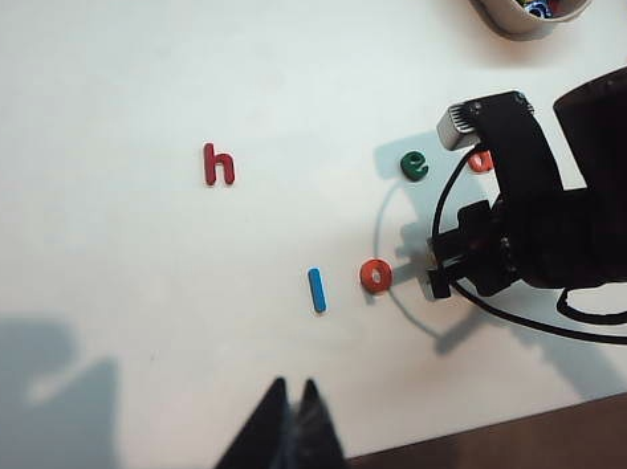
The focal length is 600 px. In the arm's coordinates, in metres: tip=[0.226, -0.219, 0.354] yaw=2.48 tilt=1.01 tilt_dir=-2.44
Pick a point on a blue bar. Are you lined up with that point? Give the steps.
Blue bar: at (316, 284)
Going straight down, the gripper lands at: (164, 448)
Offset right in the image ≈ 0.089 m
Offset up in the image ≈ 0.110 m
Image right, in the arm's axes = (cos(yaw), sin(yaw)) = (cos(2.48), sin(2.48)) = (-0.789, 0.614)
Image up, in the arm's axes = (-sin(yaw), cos(yaw)) = (-0.614, -0.789)
Move = offset right × image right + offset up × image up = 0.089 × (-0.789, 0.614) + 0.110 × (-0.614, -0.789) = (-0.138, -0.032) m
New position = tip + move = (0.226, -0.219) + (-0.138, -0.032) = (0.088, -0.251) m
Distance to move = √((-0.138)² + (-0.032)²) = 0.142 m
Lined up (within 0.02 m)? 0.142 ≥ 0.02, so no
